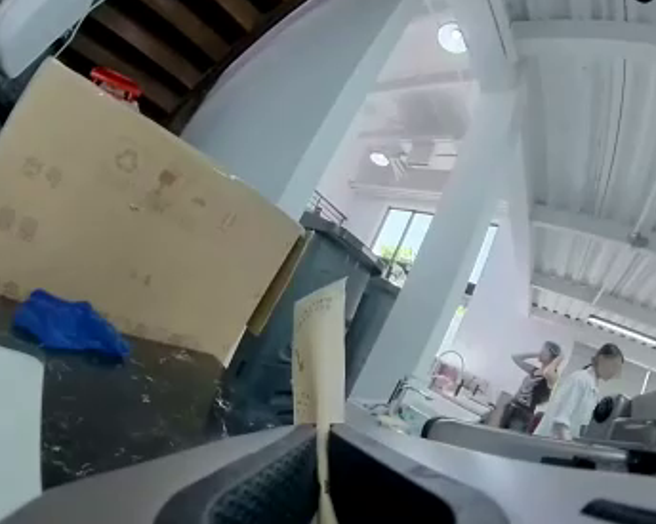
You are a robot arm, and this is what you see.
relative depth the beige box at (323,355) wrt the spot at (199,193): -12.1 in
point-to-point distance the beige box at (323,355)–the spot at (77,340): 13.3 in
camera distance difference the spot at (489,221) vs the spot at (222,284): 35.0 in
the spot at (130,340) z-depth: 14.8 in
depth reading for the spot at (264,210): 19.9 in
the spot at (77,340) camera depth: 10.4 in
